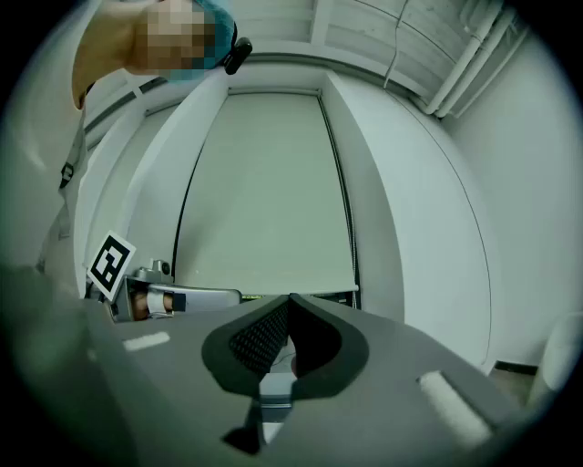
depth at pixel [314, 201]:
22.0 inches.
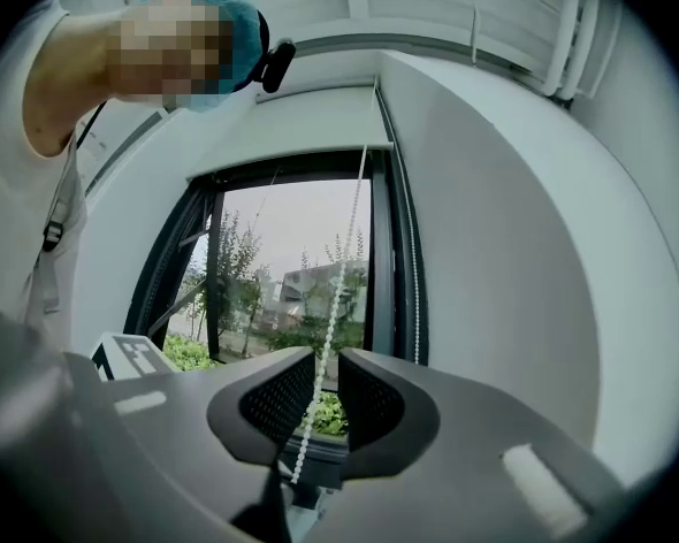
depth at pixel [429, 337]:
9.3 inches.
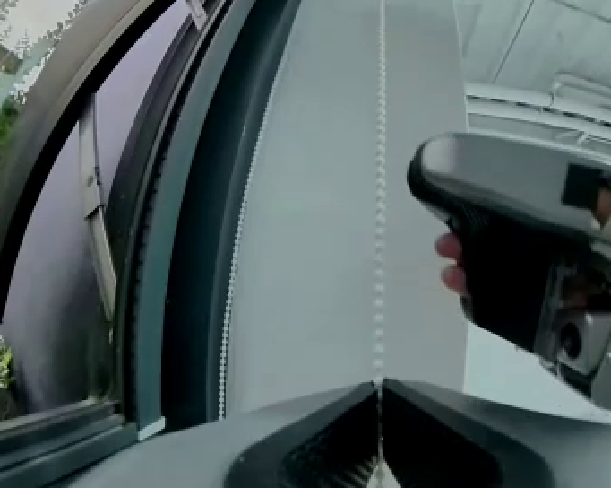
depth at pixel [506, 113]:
53.3 inches.
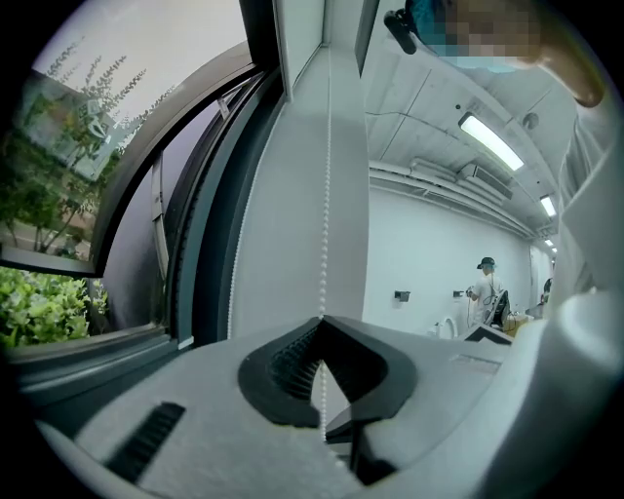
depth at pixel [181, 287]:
6.1 inches.
